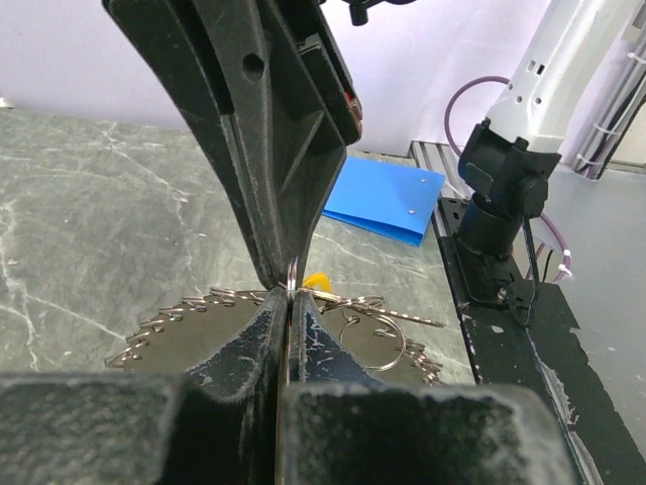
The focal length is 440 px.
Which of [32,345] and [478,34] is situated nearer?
[32,345]

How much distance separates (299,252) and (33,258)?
0.391 metres

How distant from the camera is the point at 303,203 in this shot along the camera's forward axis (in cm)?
17.9

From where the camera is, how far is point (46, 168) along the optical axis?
56.3cm

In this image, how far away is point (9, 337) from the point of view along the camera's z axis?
0.355m

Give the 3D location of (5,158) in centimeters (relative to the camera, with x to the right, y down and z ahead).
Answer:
(-42.5, -11.3, 56.7)

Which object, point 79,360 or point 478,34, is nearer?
point 79,360

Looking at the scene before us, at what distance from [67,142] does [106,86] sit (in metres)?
0.153

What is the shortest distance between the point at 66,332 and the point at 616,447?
46.2 cm

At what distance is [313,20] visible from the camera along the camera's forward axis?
0.181 metres

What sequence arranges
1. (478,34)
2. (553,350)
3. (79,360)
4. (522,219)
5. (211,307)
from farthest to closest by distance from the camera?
(478,34) > (522,219) > (553,350) > (79,360) > (211,307)

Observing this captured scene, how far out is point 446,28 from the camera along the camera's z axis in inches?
25.50

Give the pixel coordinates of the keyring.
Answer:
(402, 350)

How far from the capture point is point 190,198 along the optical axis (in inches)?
21.60

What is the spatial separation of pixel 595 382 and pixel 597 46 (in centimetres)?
29.2

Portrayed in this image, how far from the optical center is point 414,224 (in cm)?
52.9

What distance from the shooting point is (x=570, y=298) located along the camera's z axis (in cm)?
48.2

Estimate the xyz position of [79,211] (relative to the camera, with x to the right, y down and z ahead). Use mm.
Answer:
(-284, -36, 498)
